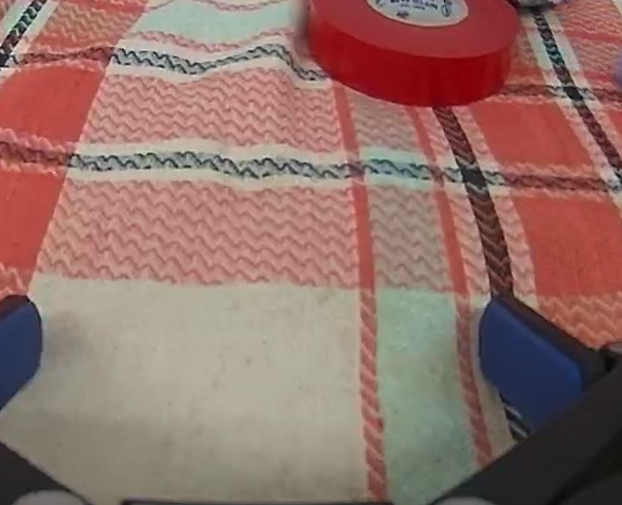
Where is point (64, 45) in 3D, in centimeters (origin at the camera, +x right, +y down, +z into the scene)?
(-7.9, -6.6, 21.1)

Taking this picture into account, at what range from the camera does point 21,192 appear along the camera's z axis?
0.16 m

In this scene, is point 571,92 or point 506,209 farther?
point 571,92

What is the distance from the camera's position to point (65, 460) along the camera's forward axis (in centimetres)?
11.6

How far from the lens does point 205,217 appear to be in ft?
0.53

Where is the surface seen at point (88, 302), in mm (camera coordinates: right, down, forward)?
(-46, 11, 142)

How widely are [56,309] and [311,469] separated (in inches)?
2.42

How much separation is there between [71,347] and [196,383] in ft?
0.09

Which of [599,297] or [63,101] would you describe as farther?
[63,101]

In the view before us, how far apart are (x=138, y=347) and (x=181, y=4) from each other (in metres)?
0.14

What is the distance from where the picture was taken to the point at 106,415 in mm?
123

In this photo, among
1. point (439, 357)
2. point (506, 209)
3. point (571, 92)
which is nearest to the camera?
point (439, 357)

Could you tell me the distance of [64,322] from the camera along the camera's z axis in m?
0.14

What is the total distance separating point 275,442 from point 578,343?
5.5 centimetres

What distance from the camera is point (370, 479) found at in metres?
0.12

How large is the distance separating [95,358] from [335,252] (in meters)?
0.06

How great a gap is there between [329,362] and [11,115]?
4.49 inches

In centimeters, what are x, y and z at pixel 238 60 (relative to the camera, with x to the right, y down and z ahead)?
(-2.2, -5.8, 20.9)

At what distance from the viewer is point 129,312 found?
0.462ft

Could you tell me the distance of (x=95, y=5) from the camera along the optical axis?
23.0 centimetres

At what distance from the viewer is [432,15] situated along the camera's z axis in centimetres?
21.0

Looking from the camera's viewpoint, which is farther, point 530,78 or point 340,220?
point 530,78

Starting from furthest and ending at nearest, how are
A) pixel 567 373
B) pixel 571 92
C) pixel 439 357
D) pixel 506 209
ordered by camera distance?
pixel 571 92, pixel 506 209, pixel 439 357, pixel 567 373
